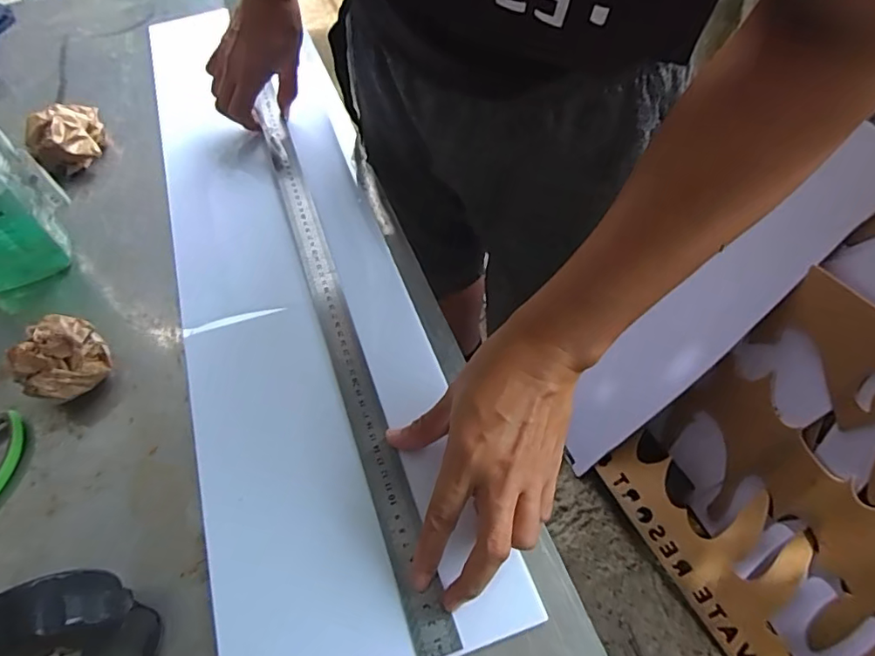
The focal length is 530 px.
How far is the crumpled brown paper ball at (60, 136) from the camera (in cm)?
61.9
